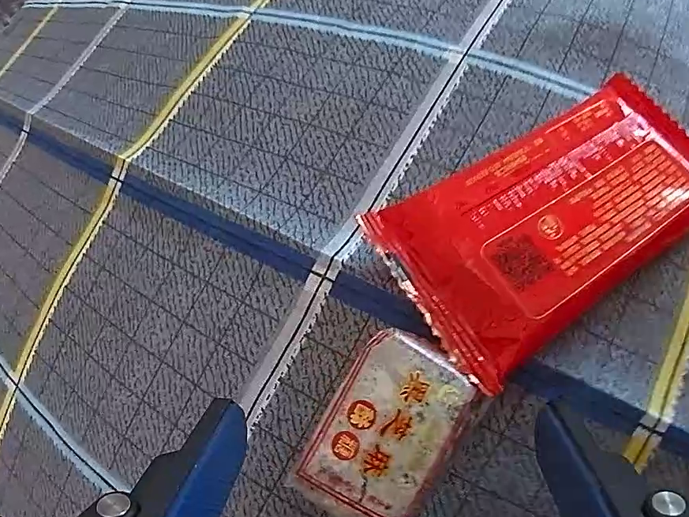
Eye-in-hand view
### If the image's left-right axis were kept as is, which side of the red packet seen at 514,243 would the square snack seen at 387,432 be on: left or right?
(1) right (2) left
2

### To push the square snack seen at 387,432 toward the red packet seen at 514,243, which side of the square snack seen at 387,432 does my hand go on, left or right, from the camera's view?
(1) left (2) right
1

